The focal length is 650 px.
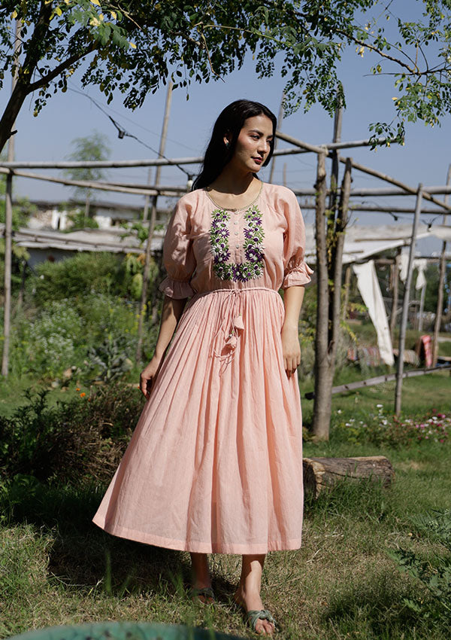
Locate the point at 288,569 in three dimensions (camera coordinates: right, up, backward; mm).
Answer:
(268, -1064, -2762)

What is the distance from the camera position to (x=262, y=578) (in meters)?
2.65

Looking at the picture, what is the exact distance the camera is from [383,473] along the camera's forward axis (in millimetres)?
3818

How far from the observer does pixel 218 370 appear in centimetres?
245

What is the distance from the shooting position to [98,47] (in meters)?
2.87

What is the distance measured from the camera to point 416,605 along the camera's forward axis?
2066 mm

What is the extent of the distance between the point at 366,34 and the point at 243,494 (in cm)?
240

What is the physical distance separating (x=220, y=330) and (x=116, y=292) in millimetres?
11708

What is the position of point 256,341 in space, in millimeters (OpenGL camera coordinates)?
(119, -82, -2477)

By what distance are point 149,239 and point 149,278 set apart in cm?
505

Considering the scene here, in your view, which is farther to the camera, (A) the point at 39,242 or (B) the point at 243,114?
(A) the point at 39,242

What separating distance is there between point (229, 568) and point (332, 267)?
3581 mm

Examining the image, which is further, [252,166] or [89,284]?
[89,284]

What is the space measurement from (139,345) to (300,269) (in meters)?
5.68

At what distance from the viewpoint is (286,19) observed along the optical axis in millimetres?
3262

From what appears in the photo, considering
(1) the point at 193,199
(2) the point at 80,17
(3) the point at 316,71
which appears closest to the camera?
(2) the point at 80,17

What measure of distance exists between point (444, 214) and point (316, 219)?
247 cm

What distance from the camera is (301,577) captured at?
2.68 meters

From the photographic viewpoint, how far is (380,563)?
2.86m

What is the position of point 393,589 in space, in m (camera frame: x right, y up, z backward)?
(0.65, -1.04, -2.49)

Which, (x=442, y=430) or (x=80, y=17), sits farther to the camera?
(x=442, y=430)

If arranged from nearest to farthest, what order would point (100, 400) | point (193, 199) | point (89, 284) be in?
1. point (193, 199)
2. point (100, 400)
3. point (89, 284)

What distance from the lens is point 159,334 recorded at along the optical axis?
2754 mm
